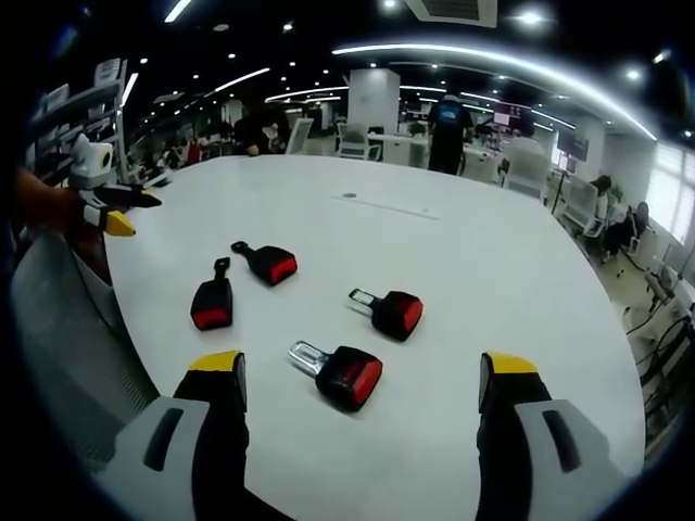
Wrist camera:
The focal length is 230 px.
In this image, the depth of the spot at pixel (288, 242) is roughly 42 centimetres.
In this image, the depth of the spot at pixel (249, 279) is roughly 33 centimetres.
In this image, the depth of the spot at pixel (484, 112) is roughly 300 centimetres.
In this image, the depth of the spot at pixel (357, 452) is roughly 14 centimetres.
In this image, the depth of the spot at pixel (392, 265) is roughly 36 centimetres.
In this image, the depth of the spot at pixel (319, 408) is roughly 17 centimetres.
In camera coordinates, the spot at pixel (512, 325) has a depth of 25 centimetres.
